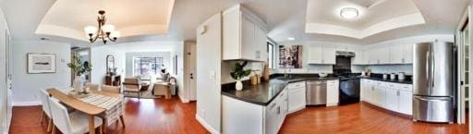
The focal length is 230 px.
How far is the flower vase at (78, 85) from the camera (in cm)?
371.6
